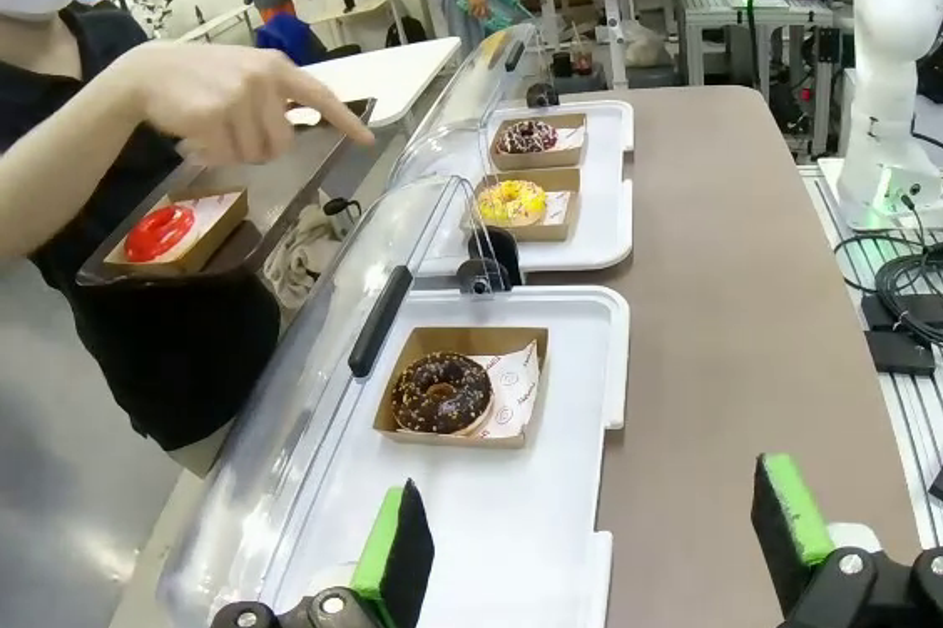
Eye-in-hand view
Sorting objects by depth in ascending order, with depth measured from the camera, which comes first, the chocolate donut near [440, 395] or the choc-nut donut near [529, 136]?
The chocolate donut.
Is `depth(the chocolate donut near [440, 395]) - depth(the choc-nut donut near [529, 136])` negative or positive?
Negative.
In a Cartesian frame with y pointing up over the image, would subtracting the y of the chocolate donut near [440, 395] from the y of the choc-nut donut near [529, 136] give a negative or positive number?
Positive.
